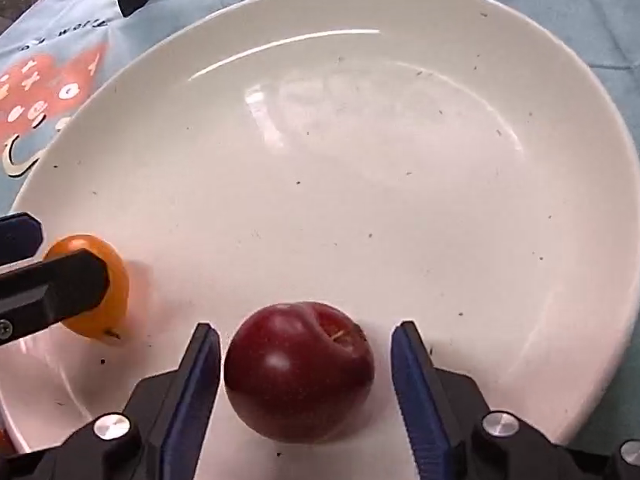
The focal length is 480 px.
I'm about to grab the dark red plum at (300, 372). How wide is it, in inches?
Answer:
1.5 in.
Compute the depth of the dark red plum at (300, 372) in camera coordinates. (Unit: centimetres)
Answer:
10.8 cm.
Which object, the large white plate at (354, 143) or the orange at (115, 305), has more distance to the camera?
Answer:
The large white plate.
